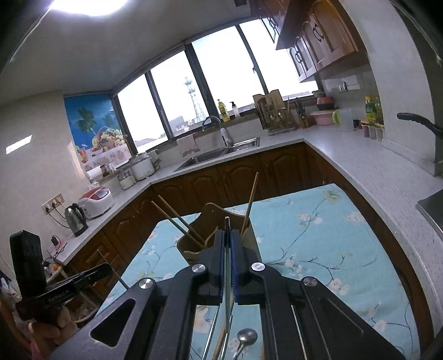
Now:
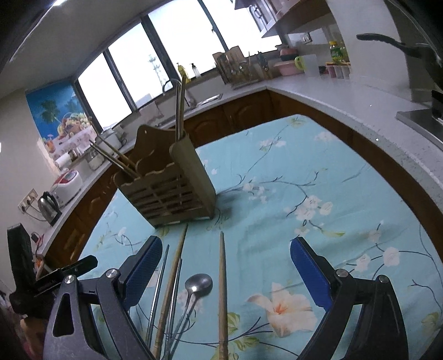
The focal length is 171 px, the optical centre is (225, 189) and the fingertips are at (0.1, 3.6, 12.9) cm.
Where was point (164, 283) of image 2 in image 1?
[217, 332]
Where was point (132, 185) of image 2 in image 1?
[196, 254]
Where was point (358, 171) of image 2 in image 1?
[375, 257]
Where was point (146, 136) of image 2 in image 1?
[213, 214]
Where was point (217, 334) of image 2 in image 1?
out of view
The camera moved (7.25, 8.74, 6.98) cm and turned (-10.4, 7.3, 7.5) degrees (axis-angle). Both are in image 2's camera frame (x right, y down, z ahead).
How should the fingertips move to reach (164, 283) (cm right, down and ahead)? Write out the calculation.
In image 1: (217, 332)
Lens distortion: too large to triangulate
Depth ~ 21.4 cm
Right of the camera ~ -9.0 cm
Down from the camera ~ 13.9 cm
Offset = (right, down, depth) - fingertips = (-9.0, 13.9, 21.4) - (0.1, 3.6, 12.9) = (-9.1, 10.3, 8.5) cm
Would the fingertips close on that exact spot? no
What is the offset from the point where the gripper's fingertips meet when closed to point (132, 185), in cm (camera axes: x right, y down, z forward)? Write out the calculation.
In image 1: (196, 254)
Lens distortion: too large to triangulate
Depth ~ 25.9 cm
Right of the camera ~ -15.7 cm
Down from the camera ~ -0.8 cm
Offset = (right, down, depth) - fingertips = (-15.7, -0.8, 25.9) - (0.1, 3.6, 12.9) = (-15.8, -4.4, 13.0) cm
Would the fingertips close on that exact spot? no
